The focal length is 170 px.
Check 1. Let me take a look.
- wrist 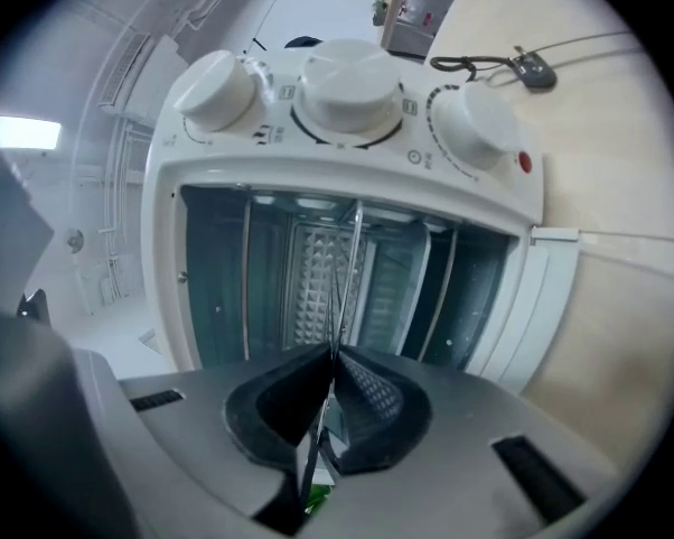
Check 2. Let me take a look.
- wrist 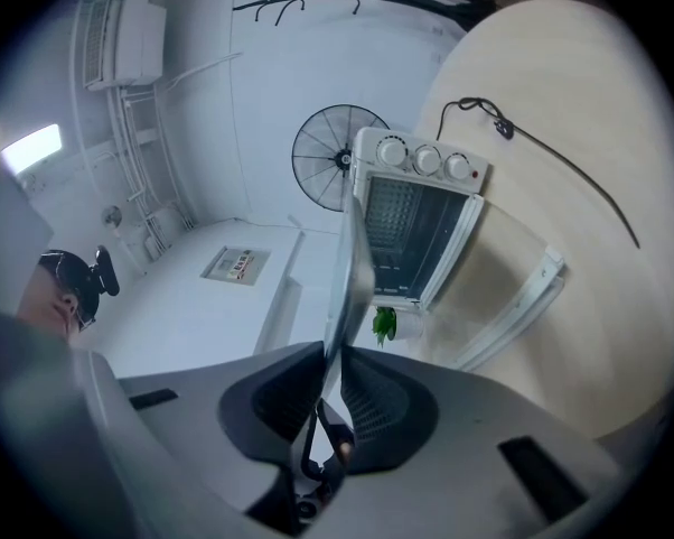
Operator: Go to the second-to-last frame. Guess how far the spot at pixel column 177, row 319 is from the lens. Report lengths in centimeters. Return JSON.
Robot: {"result_cm": 8.8}
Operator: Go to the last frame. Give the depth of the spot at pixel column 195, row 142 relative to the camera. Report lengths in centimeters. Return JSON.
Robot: {"result_cm": 119.7}
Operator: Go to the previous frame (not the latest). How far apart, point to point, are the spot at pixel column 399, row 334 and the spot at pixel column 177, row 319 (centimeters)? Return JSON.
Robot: {"result_cm": 16.3}
